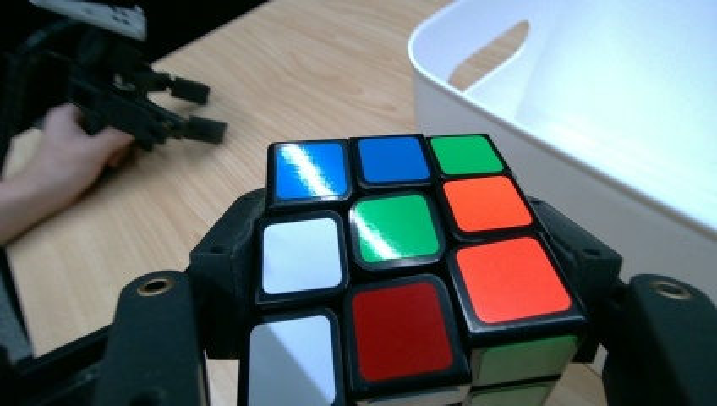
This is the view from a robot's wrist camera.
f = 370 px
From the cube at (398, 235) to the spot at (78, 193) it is 0.392 m.
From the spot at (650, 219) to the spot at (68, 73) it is 0.404 m.
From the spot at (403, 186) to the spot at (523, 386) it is 0.048 m.
